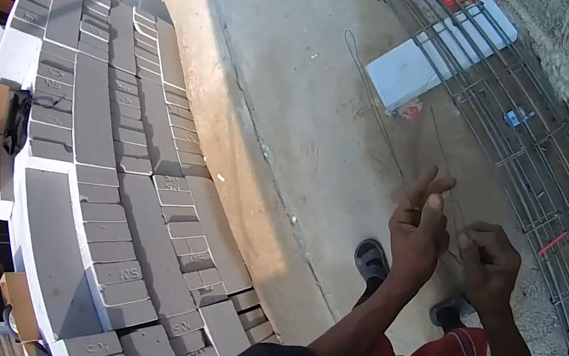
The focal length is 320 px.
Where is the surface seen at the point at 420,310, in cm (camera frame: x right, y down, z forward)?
(50.3, 53.0, 110.4)

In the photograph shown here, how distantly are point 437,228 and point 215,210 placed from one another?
4.619ft

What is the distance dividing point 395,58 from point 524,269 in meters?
0.958

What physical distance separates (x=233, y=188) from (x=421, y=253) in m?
1.387

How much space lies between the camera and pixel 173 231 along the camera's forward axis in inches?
52.53

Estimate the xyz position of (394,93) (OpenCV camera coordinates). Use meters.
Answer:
(0.424, -0.328, 1.181)

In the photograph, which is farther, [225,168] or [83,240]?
[225,168]

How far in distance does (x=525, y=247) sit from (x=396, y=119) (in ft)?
2.339

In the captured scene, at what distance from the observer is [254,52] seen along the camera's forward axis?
1.647 m

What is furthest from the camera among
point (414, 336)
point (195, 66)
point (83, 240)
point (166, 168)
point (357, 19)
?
point (195, 66)

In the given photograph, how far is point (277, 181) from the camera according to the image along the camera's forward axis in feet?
4.981

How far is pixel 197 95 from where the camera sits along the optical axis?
1.843m

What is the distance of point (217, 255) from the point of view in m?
1.452

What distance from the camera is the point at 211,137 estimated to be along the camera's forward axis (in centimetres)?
173.3

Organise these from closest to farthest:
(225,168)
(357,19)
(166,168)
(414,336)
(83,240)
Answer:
(83,240), (414,336), (357,19), (166,168), (225,168)

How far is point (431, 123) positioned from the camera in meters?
1.112

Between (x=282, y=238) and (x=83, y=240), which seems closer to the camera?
(x=83, y=240)

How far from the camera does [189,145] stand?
1.718 meters

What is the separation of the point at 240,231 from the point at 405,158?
870 mm

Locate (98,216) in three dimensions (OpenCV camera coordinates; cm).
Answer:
(-68.3, 14.9, 103.3)

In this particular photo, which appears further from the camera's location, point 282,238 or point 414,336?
point 282,238

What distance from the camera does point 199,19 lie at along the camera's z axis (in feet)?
6.266

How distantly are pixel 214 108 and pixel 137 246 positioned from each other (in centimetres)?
91.7
